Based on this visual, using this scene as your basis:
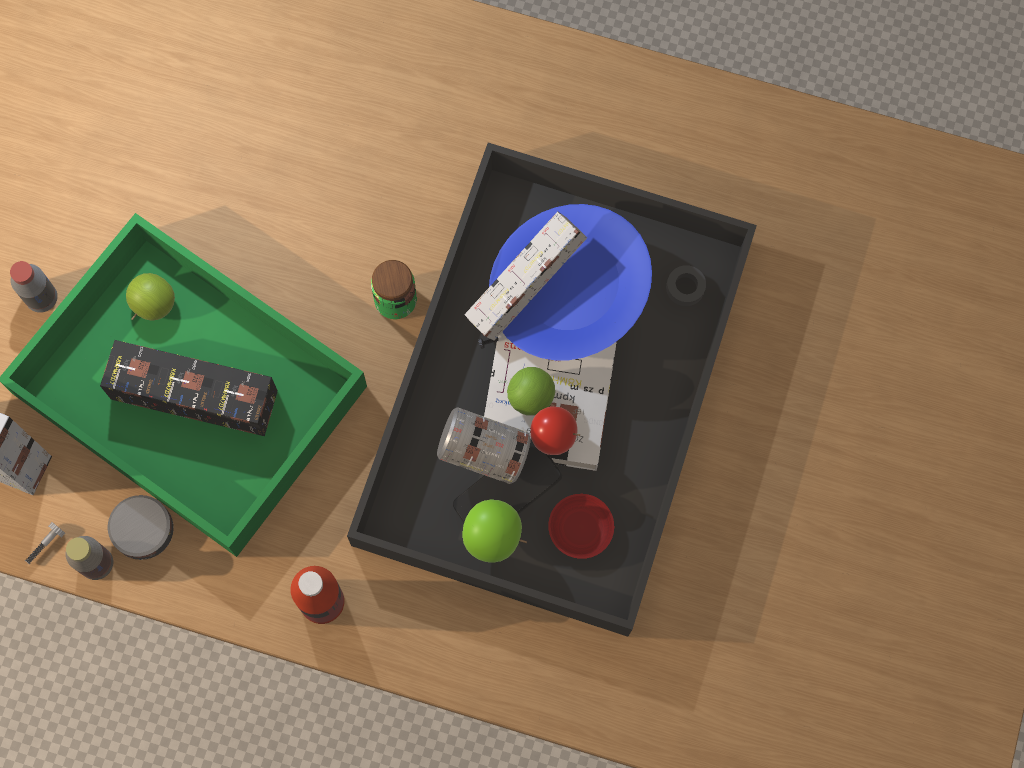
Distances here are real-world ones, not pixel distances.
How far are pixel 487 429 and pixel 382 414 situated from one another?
0.201 metres

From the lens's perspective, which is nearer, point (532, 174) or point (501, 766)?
point (532, 174)

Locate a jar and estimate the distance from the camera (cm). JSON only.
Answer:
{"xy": [393, 289], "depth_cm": 237.5}

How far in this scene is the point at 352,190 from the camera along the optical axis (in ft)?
8.252

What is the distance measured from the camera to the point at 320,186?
251.6cm

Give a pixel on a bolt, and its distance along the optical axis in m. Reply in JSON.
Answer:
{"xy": [46, 541], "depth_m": 2.354}

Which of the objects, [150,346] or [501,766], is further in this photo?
[501,766]

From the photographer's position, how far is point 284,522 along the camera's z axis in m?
2.382

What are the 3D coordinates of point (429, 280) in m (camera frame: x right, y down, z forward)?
(-0.119, -0.149, 2.480)

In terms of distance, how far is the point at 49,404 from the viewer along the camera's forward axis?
242.0cm

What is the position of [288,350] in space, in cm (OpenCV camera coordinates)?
(-31.8, -4.8, 244.6)

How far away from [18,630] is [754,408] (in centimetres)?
154.5

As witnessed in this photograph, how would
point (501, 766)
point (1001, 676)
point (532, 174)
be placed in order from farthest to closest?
1. point (501, 766)
2. point (532, 174)
3. point (1001, 676)

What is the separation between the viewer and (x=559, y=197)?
251.3 cm

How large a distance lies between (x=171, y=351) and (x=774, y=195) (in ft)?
2.958

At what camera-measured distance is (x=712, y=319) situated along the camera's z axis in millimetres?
2466

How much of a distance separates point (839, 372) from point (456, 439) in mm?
574

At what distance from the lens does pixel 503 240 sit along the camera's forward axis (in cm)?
249.4

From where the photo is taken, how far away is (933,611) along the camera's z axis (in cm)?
236.1
